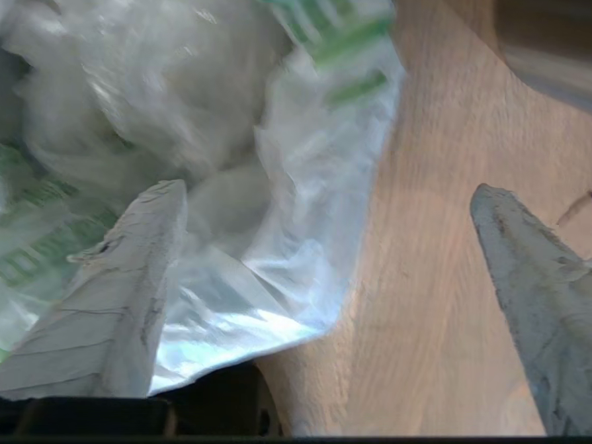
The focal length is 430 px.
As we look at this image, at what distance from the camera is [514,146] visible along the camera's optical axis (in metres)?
0.46

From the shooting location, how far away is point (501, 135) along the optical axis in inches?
17.81

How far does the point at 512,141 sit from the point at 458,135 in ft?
0.20

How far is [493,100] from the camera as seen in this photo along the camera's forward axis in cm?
43.5

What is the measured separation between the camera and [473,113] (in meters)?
0.44

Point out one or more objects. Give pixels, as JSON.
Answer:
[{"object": "trash bag", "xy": [148, 114]}]

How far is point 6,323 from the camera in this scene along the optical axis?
0.17 m

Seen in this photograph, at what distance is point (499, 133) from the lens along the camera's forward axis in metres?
0.45

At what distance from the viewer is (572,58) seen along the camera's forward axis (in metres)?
0.32

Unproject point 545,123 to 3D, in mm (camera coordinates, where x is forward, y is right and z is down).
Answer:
(447, 265, -105)

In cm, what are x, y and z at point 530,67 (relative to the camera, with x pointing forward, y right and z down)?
(39.0, 21.8, -14.3)

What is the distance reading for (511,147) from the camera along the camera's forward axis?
0.46 meters

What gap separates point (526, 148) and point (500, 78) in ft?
0.28
